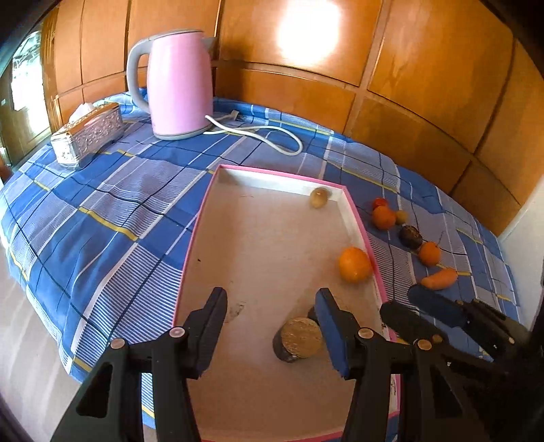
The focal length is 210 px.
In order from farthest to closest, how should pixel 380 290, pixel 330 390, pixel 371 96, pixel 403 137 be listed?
pixel 403 137
pixel 371 96
pixel 380 290
pixel 330 390

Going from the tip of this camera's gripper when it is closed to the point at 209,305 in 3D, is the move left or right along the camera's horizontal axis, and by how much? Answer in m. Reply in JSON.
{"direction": "left", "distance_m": 0.030}

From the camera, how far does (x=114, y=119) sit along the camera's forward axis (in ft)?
1.091

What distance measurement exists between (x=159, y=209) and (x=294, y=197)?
184 millimetres

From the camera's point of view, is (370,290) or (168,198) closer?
(370,290)

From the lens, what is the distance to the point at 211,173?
30.2 centimetres

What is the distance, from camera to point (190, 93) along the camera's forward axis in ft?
1.034

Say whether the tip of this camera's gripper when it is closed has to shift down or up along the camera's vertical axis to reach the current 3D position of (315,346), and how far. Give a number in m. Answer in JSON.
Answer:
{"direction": "down", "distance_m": 0.049}

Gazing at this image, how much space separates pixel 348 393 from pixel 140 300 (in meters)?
0.213

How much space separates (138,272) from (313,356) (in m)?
0.189

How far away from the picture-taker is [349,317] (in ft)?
0.283

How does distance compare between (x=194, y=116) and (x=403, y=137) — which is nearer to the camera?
(x=194, y=116)

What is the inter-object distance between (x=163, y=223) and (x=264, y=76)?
44.0 centimetres

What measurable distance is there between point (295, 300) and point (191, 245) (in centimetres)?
11.0

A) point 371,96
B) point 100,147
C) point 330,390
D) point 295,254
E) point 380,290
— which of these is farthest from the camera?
point 371,96

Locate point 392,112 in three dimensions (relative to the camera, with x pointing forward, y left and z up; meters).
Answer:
(0.382, -0.302, 0.308)

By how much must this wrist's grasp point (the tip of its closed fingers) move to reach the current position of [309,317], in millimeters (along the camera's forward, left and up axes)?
(50, -37, -39)

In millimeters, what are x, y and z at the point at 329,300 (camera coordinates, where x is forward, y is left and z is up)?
(101, -31, -33)

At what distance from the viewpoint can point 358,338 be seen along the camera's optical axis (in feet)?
0.233

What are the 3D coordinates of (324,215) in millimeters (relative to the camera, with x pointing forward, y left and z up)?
(280, -75, 29)

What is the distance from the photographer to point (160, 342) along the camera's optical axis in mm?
67

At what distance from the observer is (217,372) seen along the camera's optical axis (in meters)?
0.138

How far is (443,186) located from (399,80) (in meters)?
0.335

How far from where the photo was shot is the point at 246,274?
203mm

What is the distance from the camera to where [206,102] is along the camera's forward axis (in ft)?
1.171

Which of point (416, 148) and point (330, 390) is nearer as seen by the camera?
point (330, 390)

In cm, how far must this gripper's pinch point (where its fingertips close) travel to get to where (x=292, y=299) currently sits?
7.1
